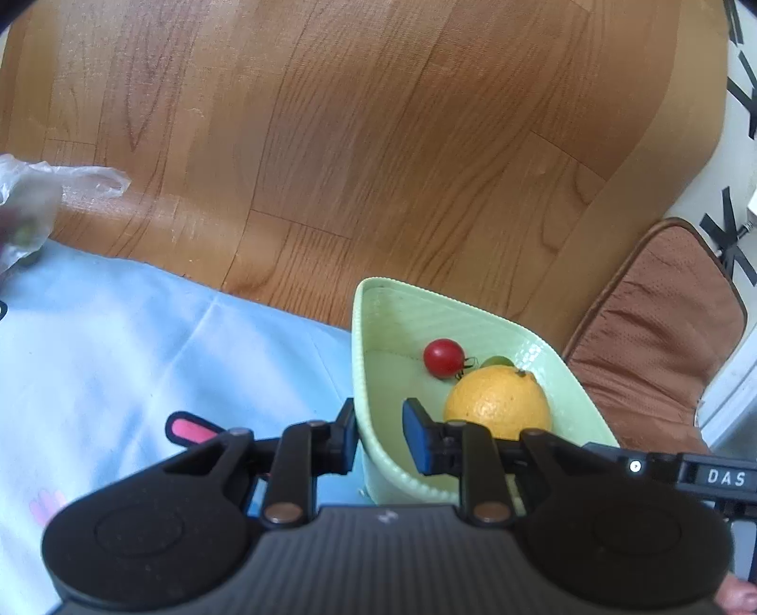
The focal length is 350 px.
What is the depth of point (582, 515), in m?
0.052
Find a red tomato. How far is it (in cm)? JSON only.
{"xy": [443, 355], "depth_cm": 24.0}
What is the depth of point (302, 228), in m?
0.271
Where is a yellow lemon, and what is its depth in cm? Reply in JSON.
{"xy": [500, 398], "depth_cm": 17.6}
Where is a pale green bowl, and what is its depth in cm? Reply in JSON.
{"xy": [395, 317], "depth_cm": 25.4}
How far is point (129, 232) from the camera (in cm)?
22.9
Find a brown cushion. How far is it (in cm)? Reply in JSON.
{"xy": [645, 353], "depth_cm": 33.9}
